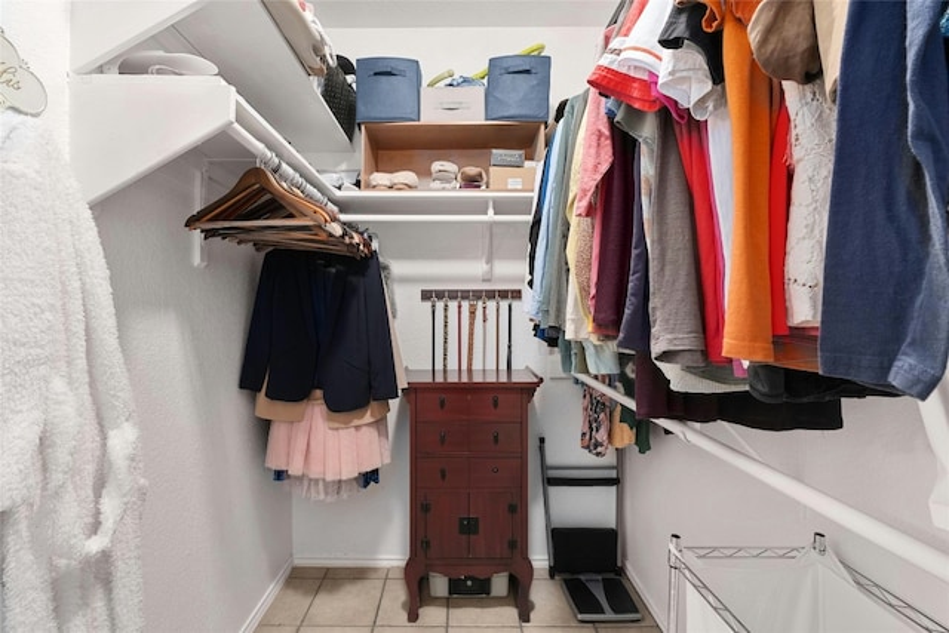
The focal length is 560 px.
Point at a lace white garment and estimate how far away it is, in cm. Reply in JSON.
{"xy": [808, 197], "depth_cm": 96.3}
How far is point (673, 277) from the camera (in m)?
1.172
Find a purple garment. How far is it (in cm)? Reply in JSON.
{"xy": [616, 234], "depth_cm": 142.9}
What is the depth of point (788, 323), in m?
1.000
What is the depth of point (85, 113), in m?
1.466
